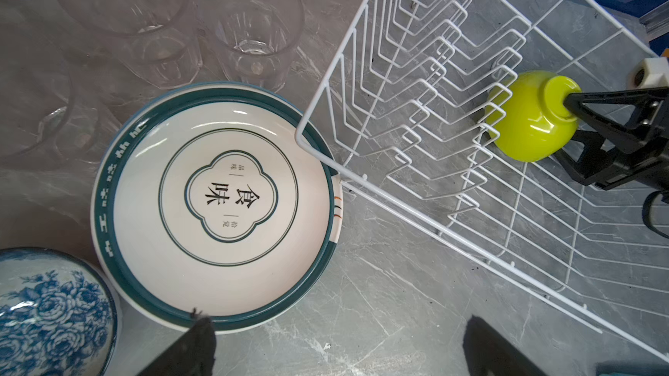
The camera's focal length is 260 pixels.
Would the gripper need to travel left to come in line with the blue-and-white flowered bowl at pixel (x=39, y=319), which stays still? yep
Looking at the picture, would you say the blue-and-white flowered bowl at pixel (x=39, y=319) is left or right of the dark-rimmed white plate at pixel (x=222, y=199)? left
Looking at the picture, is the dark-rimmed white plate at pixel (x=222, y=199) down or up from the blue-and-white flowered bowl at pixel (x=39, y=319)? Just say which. up
